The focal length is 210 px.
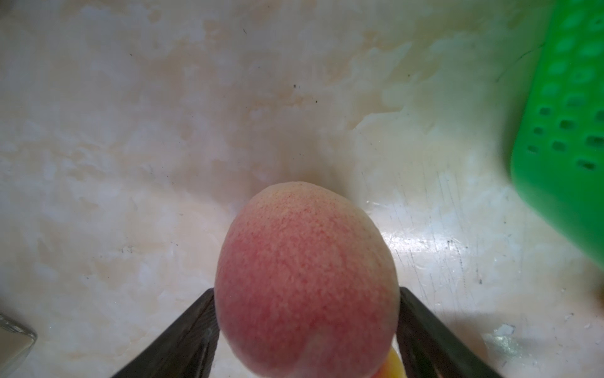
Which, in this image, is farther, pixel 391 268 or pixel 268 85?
pixel 268 85

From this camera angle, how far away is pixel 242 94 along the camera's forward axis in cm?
10.6

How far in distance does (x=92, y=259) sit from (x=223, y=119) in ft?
0.448

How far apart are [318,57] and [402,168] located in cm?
6.8

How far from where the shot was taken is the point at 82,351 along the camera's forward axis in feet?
0.591

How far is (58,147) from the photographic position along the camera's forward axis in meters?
0.120

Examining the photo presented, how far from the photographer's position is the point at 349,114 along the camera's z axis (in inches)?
4.19

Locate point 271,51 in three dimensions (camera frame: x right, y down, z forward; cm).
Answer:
(-1.5, -5.8, 9.9)

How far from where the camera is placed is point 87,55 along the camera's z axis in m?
0.104

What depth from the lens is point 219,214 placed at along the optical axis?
12.9 centimetres

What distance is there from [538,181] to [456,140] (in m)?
0.034

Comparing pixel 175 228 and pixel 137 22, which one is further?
pixel 175 228

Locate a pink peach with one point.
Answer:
(306,278)

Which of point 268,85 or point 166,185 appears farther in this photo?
point 166,185

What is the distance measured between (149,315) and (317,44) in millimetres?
208

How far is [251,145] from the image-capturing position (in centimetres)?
11.4

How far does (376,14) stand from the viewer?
0.304ft

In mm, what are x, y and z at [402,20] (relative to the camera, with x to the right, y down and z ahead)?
(43, -67, 93)
